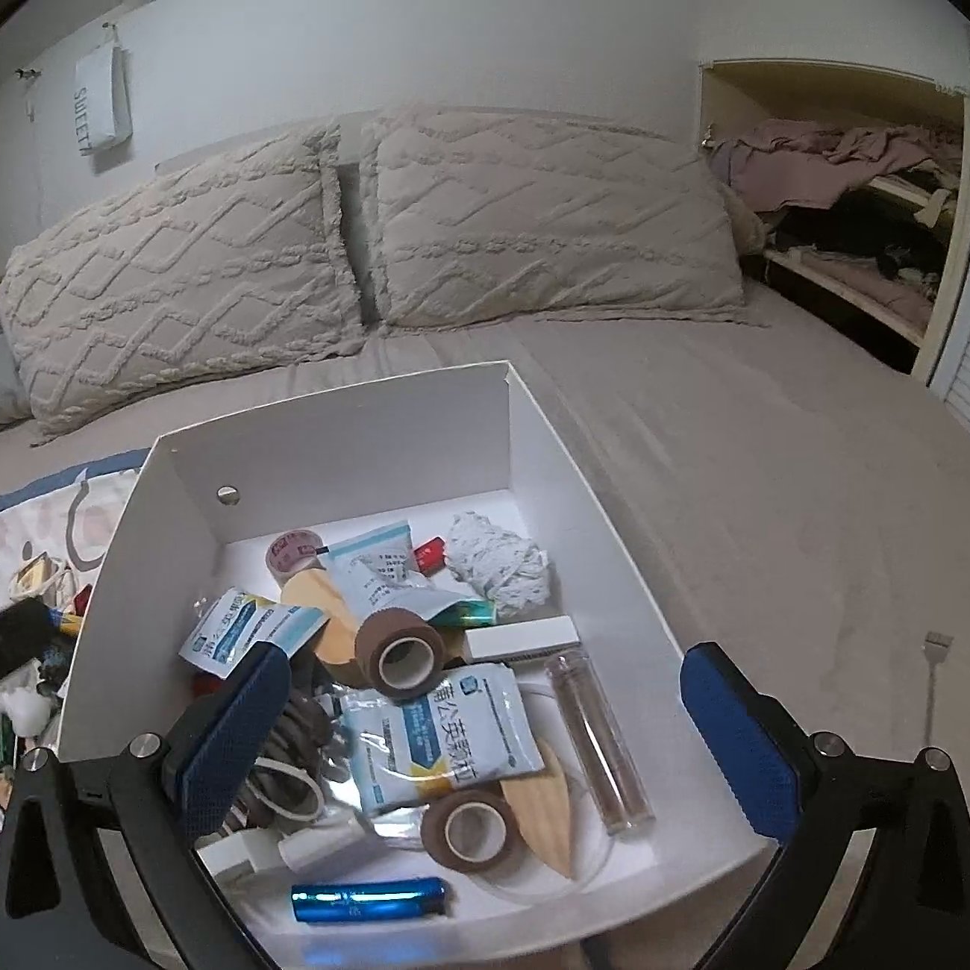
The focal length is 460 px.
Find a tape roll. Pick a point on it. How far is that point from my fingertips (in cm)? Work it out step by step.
Where the fingertips would meet: pixel (492, 640), depth: about 12.9 cm
Tape roll: pixel (399, 651), depth: about 21.9 cm
Forward = object depth - fingertip depth = 21.9 - 12.9 = 9.0 cm
Right of the fingertips: about -4.5 cm
Down from the fingertips: about 3.2 cm
Total distance = sqrt(forward^2 + right^2 + down^2) = sqrt(9.0^2 + (-4.5)^2 + 3.2^2) = 10.6 cm
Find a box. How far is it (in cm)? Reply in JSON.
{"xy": [428, 446], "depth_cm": 33.2}
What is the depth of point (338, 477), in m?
0.33
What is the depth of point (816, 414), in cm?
47.6
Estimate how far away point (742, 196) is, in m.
0.79
